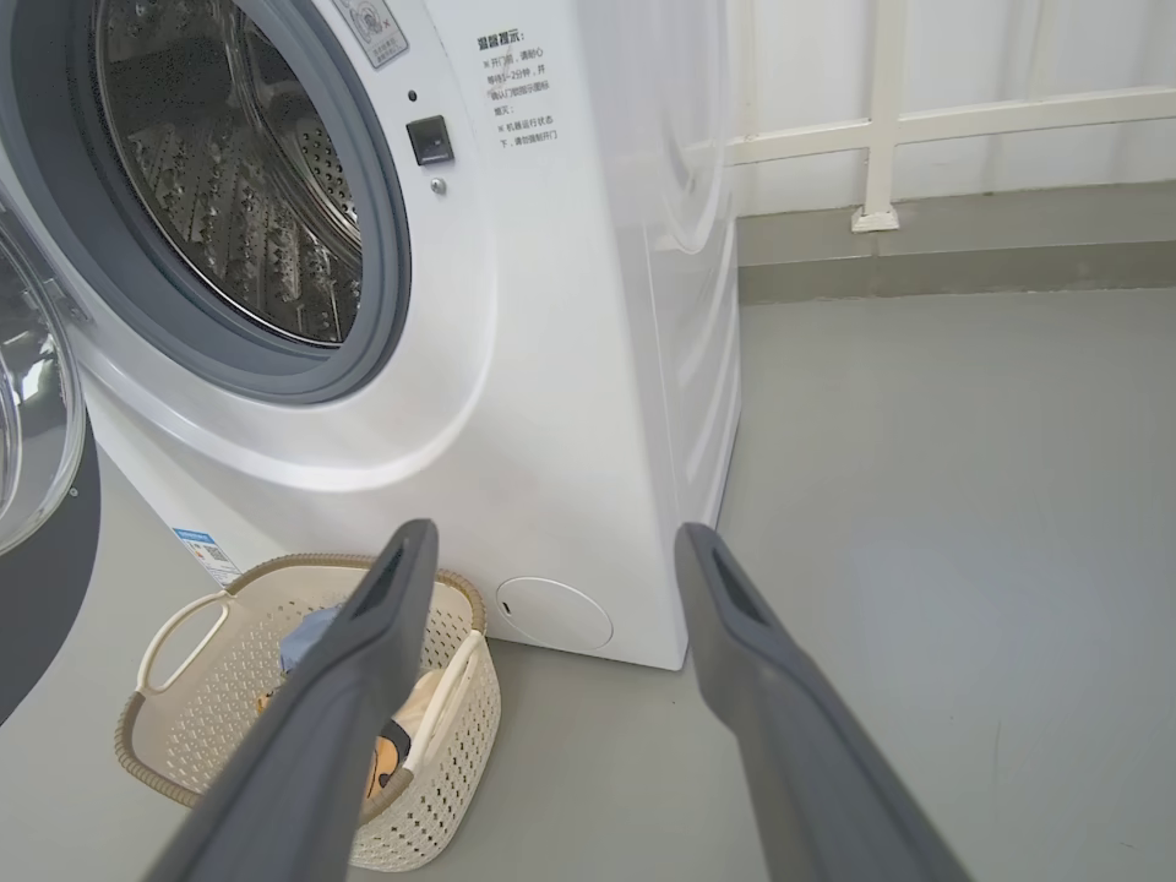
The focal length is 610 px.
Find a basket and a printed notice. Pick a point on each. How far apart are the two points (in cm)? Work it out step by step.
Basket: at (186, 720), depth ≈ 51.1 cm
Printed notice: at (513, 56), depth ≈ 25.9 cm
Difference in the image plane ≈ 49.5 cm
Depth difference = 51.1 − 25.9 = 25.2 cm
Distance = √(difference in the image plane² + depth difference²) = √(49.5² + 25.2²) = 55.5 cm
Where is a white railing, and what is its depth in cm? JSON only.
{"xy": [905, 126], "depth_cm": 90.3}
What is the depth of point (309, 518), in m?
0.561
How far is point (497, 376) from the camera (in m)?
0.373
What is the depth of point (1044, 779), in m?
0.401
